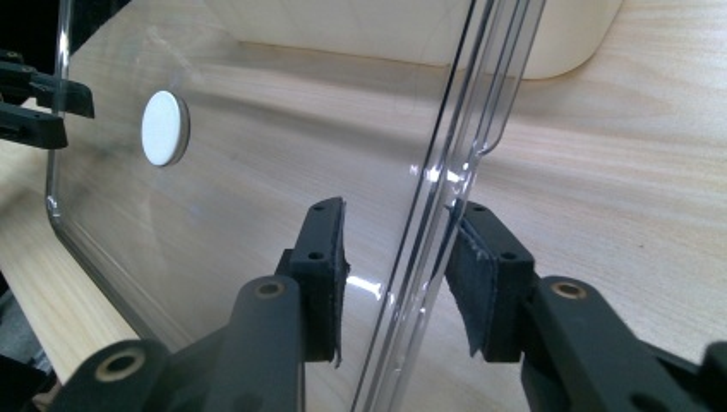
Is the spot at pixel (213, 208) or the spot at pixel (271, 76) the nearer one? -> spot at pixel (213, 208)
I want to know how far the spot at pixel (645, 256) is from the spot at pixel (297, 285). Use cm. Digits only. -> 12.1
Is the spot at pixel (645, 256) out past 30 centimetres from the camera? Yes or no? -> no
